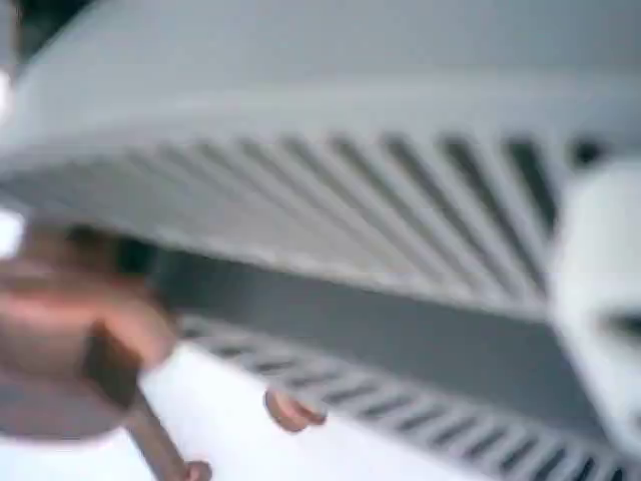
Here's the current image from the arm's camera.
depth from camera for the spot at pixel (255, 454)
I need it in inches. 9.1 inches.
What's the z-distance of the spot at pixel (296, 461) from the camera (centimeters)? 23.0 centimeters.
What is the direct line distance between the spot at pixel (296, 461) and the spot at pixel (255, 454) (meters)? 0.021 meters.
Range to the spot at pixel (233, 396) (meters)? 0.244 meters.
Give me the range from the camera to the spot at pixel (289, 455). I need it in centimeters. 23.1 centimeters.
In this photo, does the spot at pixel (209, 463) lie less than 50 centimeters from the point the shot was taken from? Yep.
